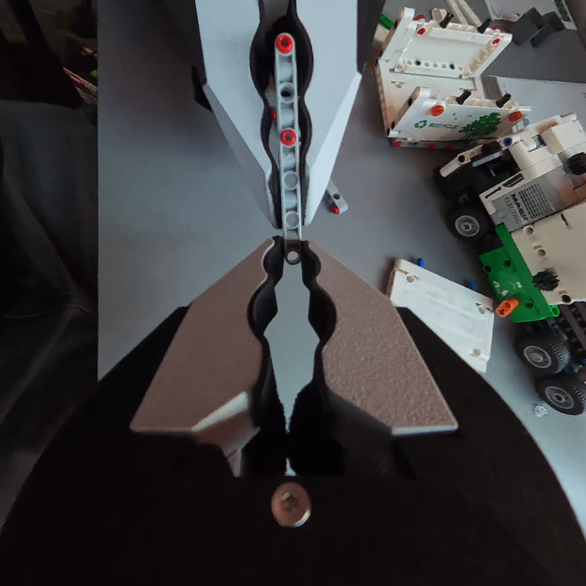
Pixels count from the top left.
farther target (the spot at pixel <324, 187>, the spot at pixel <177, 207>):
spot at pixel <177, 207>
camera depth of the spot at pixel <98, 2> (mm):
206
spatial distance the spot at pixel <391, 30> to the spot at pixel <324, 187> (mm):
180
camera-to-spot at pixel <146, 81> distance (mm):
206
